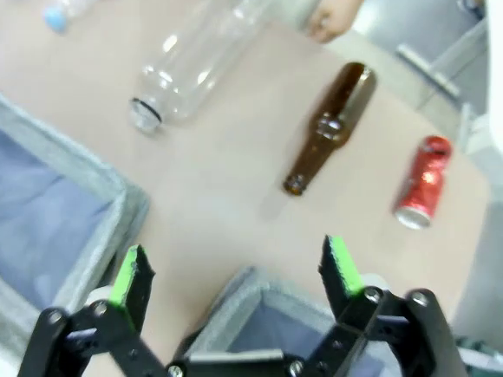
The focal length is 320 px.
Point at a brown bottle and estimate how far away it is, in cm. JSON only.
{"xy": [334, 120], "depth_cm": 34.4}
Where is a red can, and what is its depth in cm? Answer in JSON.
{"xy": [414, 211], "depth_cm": 34.6}
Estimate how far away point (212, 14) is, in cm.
40.9
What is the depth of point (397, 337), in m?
0.086
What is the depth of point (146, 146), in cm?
35.3
